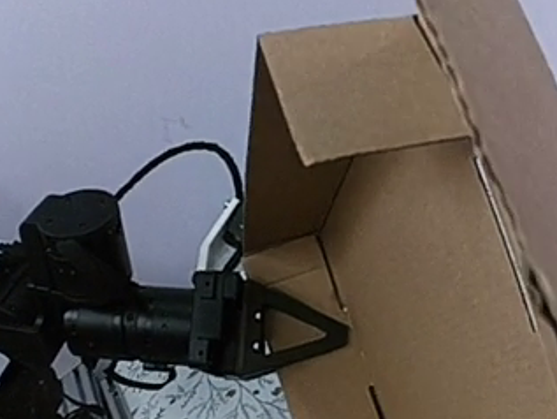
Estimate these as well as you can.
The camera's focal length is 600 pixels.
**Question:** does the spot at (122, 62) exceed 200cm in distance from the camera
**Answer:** no

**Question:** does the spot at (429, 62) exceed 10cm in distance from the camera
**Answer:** yes

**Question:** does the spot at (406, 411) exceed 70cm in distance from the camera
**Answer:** no

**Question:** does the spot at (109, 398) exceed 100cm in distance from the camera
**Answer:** no

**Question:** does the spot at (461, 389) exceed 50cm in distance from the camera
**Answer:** no

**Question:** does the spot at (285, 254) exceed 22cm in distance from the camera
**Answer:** yes

